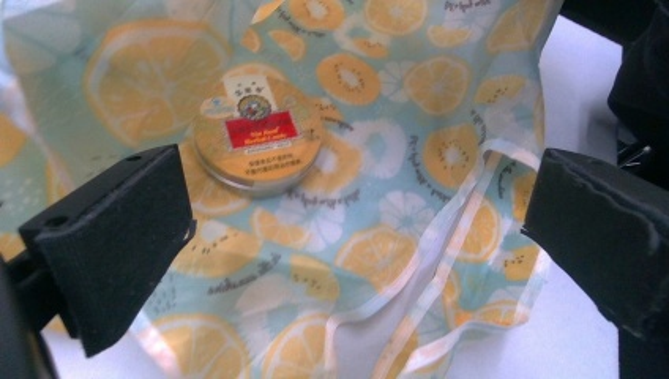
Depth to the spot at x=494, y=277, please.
Estimated at 7.8 inches.
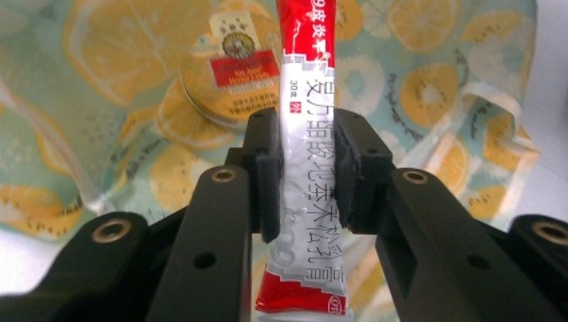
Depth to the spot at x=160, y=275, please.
Estimated at 2.5 inches.
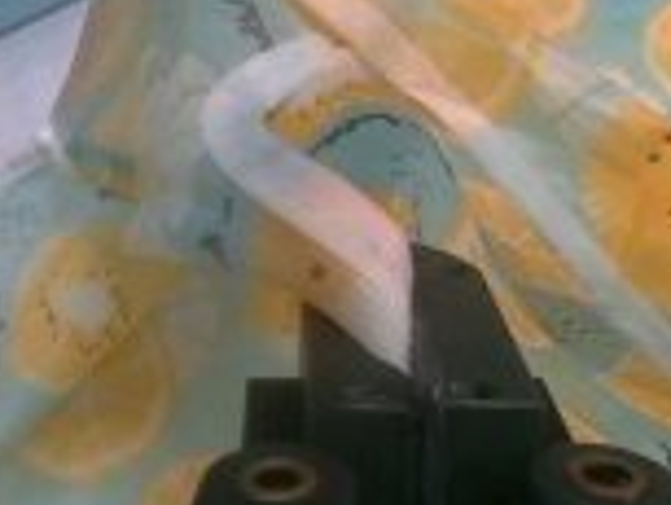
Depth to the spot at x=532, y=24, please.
Estimated at 12.3 inches.
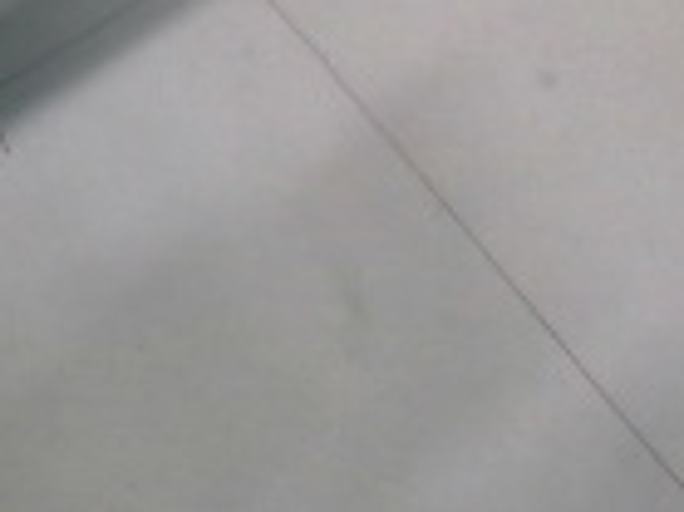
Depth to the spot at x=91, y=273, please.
Estimated at 5.0 inches.
